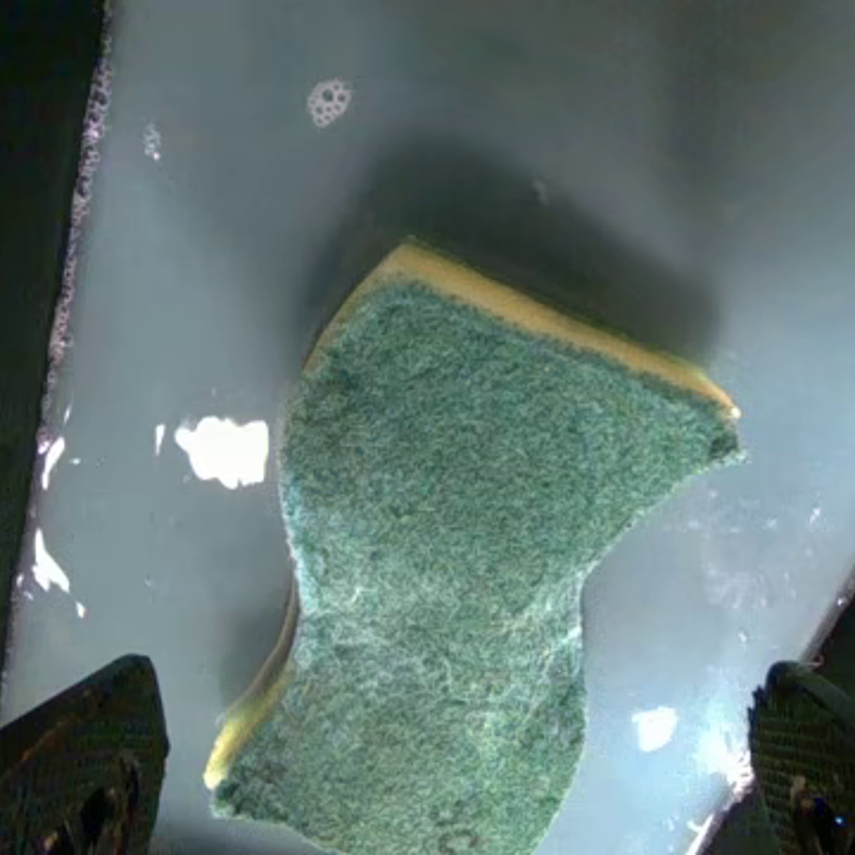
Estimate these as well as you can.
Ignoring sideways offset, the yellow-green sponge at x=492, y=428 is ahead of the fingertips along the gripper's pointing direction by 0.03 meters.
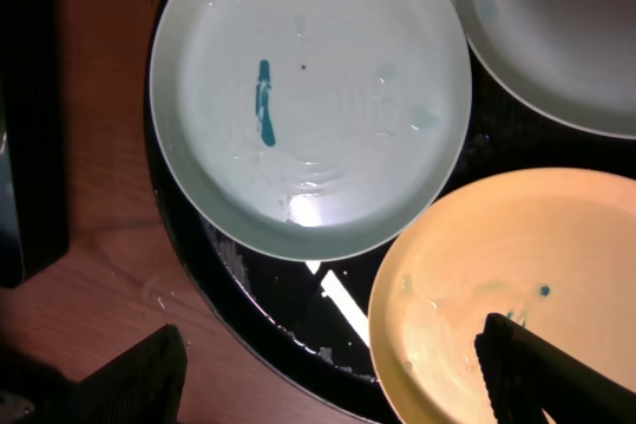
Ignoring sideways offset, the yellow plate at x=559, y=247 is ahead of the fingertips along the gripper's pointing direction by 0.11 meters.
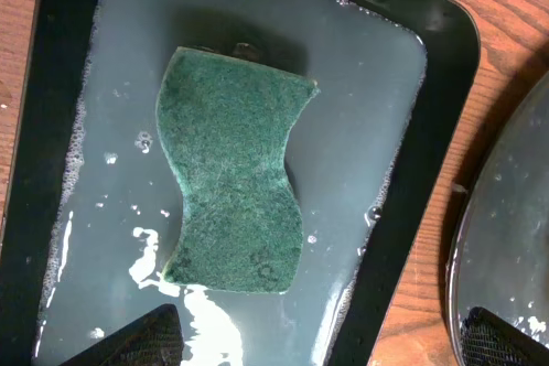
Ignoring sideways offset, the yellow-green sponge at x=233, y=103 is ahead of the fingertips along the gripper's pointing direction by 0.10 meters.
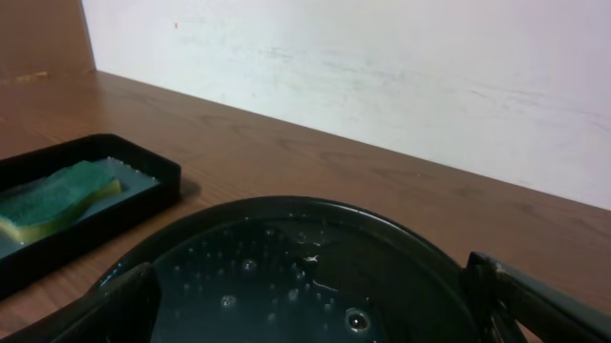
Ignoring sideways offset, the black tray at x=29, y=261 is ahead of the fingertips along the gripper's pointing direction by 0.13 meters.
